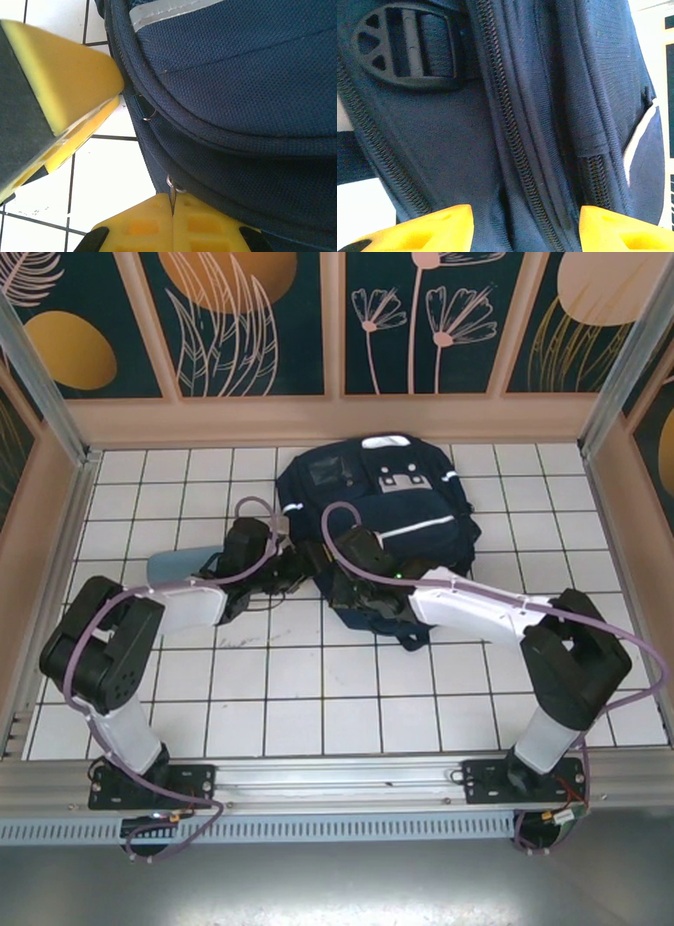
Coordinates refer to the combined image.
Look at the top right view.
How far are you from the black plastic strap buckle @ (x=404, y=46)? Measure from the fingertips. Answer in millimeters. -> 86 mm.
